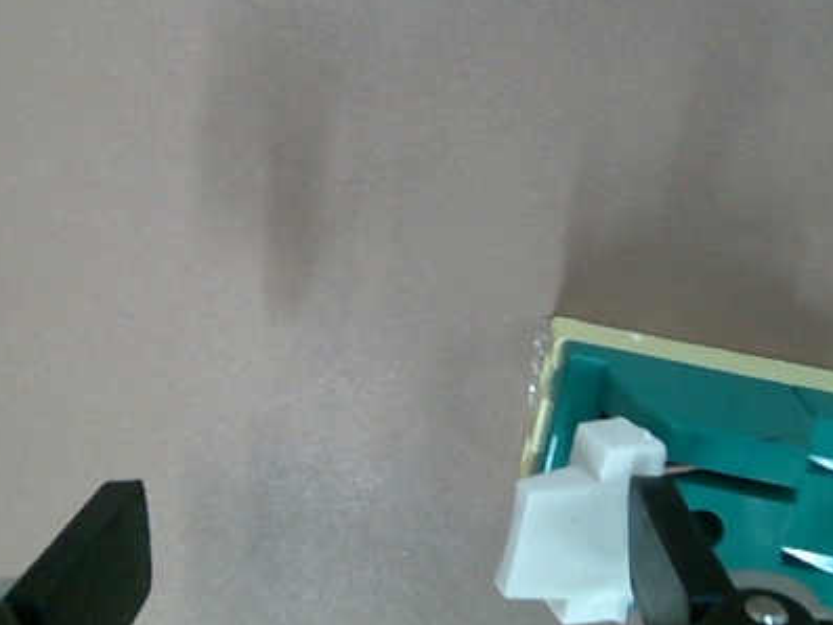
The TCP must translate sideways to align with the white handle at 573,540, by 0.035 meters to the right.
